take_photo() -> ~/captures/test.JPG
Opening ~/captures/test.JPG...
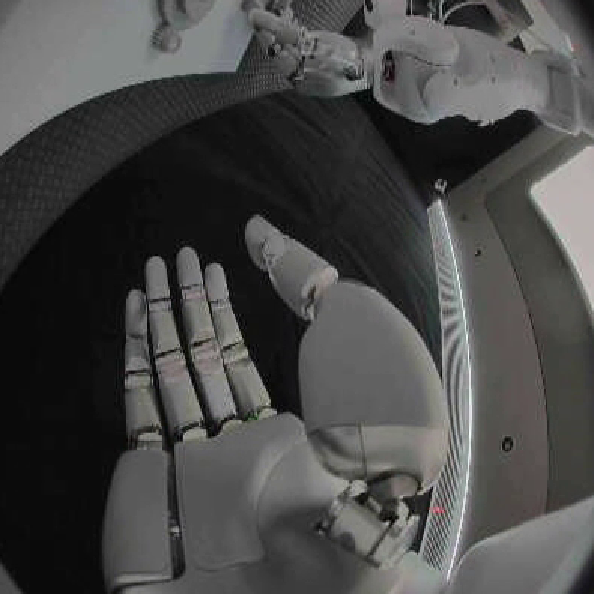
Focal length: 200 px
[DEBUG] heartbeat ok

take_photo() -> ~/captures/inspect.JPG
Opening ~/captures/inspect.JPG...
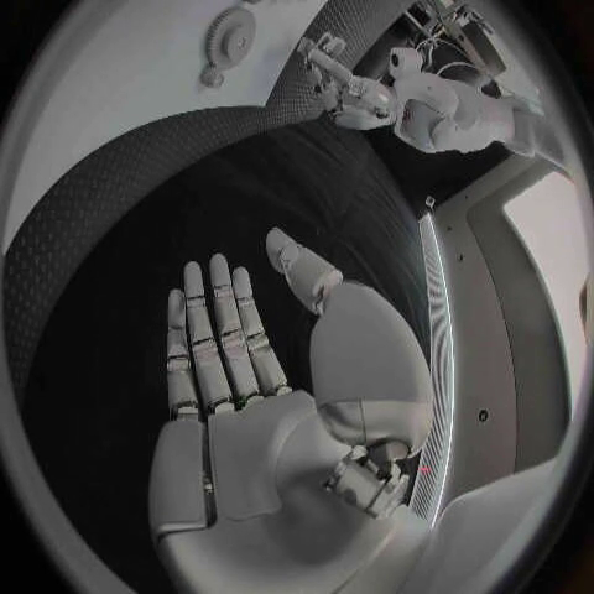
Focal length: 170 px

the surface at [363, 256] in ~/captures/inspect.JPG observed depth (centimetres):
92.8
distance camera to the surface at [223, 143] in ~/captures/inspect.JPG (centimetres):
23.2
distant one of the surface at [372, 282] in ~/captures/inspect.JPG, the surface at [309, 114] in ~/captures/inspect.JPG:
surface at [372, 282] in ~/captures/inspect.JPG
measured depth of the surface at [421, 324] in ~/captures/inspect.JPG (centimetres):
125.3
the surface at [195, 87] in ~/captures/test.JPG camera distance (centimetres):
18.4
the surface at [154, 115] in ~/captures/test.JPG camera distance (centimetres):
15.6
